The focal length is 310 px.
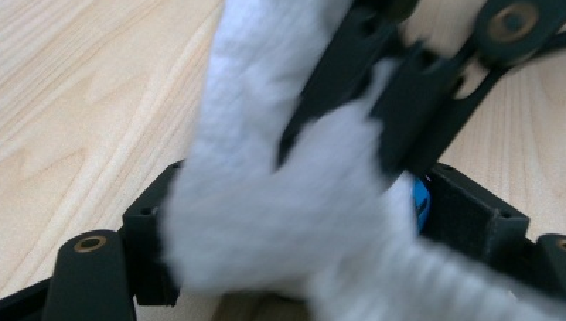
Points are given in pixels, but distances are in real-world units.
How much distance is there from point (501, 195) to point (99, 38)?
18.3 cm

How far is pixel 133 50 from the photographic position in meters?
0.139

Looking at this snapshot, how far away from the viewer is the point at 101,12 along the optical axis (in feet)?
0.496

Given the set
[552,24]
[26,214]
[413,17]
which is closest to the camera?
[552,24]

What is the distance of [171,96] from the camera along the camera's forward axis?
0.128m

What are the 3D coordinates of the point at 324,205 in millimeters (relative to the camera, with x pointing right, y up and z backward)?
(7, -7, -50)

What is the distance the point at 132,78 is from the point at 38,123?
4.0 cm

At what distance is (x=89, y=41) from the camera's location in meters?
0.142

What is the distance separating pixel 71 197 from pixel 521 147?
6.64 inches

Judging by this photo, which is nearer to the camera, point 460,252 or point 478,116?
point 460,252

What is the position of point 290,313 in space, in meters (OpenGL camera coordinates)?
(0.002, -0.046, -0.092)

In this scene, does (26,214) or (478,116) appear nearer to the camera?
(26,214)

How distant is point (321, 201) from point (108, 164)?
0.096m

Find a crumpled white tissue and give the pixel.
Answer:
(263,200)

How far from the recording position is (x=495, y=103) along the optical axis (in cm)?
12.8

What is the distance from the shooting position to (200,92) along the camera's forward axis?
12.9 cm

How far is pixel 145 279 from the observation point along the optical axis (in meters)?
0.069

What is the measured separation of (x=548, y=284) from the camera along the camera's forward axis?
51 millimetres
